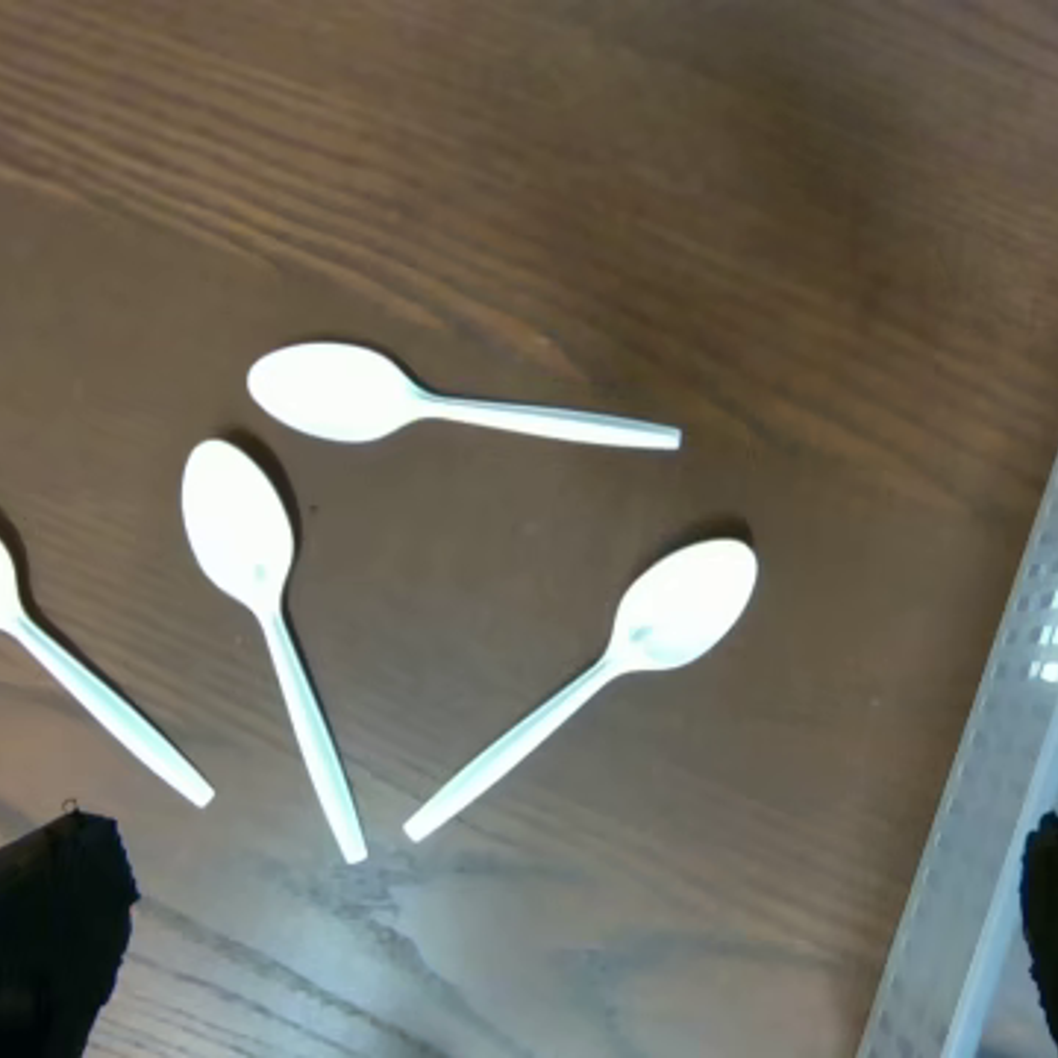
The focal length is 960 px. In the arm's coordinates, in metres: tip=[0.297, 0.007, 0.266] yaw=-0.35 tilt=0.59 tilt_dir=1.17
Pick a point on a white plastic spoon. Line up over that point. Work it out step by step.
White plastic spoon: at (333, 386)
Going straight down, the gripper lands at: (535, 710)
Gap right in the image ≈ -0.081 m
Gap up in the image ≈ 0.124 m
Image right, in the arm's axes = (cos(yaw), sin(yaw)) = (cos(-0.35), sin(-0.35)) = (0.939, -0.343)
Image up, in the arm's axes = (-sin(yaw), cos(yaw)) = (0.343, 0.939)
Move = gap right × image right + gap up × image up = -0.081 × (0.939, -0.343) + 0.124 × (0.343, 0.939) = (-0.034, 0.144) m
Goal = tip + move = (0.297, 0.007) + (-0.034, 0.144) = (0.263, 0.151) m
Length of the move = √((-0.034)² + 0.144²) = 0.148 m
Already lined up (within 0.02 m)? 0.148 ≥ 0.02, so no
